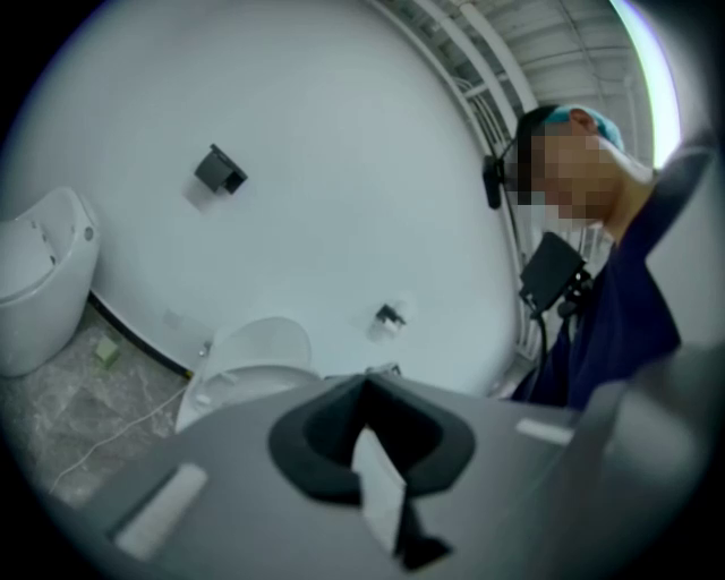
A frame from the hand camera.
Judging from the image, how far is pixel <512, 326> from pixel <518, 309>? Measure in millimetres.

Best guess: 329 mm.

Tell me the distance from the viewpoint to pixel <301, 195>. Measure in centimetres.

66.0 cm, roughly.

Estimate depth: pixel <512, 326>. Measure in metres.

2.258 m or so.

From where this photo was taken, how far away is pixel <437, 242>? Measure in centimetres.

103.5 cm or so.

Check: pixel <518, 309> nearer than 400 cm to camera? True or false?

true

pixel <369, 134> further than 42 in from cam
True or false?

false

